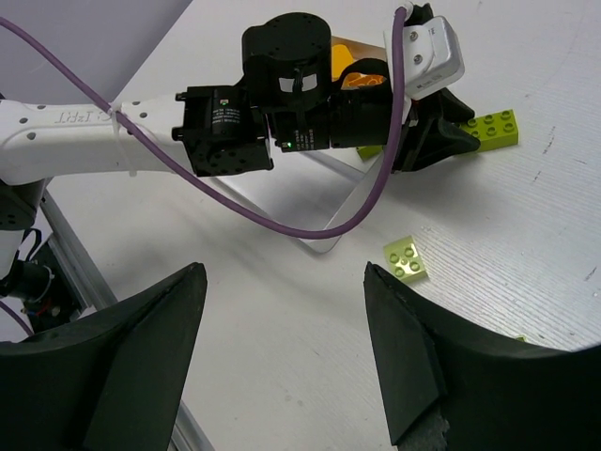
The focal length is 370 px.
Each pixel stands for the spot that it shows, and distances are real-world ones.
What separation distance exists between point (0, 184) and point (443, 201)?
17.27 inches

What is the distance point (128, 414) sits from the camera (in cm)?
8.3

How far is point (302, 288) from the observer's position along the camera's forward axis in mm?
431

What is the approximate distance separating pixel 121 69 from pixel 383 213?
0.76 m

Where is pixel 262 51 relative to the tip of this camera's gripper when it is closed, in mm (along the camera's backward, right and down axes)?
(-115, -21, -147)

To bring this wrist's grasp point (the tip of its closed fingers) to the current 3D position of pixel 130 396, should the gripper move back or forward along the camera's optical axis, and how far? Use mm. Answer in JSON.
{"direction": "back", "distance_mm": 65}

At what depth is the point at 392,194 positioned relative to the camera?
1.396 feet

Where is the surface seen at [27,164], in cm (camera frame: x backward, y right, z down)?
(-33.3, -25.0, -6.1)

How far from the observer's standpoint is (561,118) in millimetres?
372

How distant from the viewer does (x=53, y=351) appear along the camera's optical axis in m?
0.06

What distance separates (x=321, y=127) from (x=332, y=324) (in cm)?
20.6

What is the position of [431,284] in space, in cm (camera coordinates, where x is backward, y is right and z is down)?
(-36.8, 13.1, 5.3)

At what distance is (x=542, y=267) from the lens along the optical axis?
33.0 centimetres

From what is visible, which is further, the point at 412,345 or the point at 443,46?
the point at 443,46

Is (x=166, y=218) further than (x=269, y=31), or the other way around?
(x=166, y=218)

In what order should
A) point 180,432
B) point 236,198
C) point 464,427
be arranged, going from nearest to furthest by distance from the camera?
point 464,427 → point 180,432 → point 236,198

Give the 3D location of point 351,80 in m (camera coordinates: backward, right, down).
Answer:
(-0.334, 0.046, -0.137)

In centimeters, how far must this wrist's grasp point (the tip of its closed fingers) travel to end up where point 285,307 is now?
29.2

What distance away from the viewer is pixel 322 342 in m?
0.40

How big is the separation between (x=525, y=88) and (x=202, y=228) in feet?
1.46

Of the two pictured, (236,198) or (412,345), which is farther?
(236,198)

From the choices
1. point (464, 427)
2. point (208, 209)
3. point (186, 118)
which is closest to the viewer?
point (464, 427)

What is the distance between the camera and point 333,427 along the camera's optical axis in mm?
357

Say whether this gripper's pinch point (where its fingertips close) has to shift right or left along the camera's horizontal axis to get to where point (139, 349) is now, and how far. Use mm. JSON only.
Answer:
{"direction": "left", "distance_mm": 33}

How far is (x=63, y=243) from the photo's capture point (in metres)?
0.70

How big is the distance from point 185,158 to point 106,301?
1.194ft

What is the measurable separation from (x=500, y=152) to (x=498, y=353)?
384 millimetres
